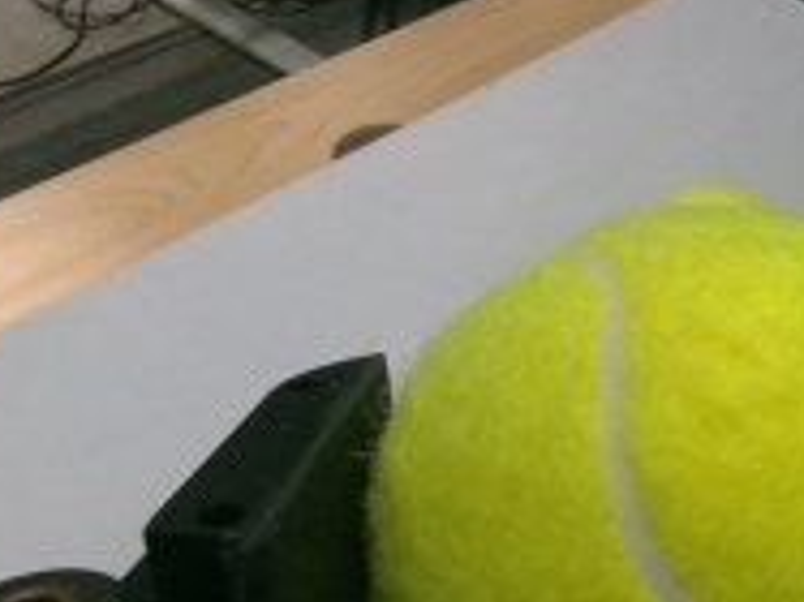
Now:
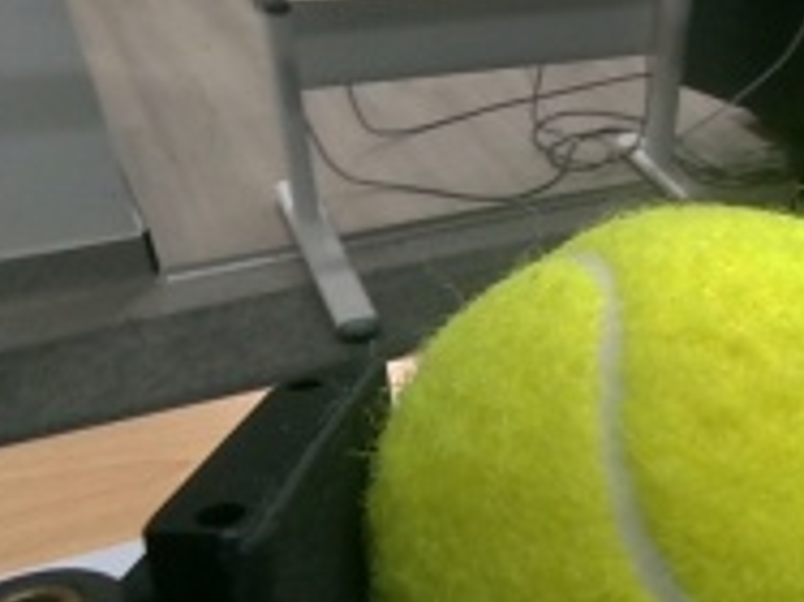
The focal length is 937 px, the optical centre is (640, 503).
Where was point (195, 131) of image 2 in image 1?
out of view
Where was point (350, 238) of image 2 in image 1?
out of view
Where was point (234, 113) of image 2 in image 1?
out of view
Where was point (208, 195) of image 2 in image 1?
out of view
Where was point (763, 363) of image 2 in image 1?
moved
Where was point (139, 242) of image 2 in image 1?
out of view
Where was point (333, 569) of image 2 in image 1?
on the gripper
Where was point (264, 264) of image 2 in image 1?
out of view
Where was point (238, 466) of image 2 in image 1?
on the gripper
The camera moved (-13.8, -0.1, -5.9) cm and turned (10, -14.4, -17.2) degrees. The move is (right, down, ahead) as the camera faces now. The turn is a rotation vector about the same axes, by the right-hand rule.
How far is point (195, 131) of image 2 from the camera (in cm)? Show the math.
In image 1: out of view, so can't triangulate
Depth ≈ 207.1 cm
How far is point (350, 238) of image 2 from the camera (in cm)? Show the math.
In image 1: out of view, so can't triangulate
Depth ≈ 181.3 cm
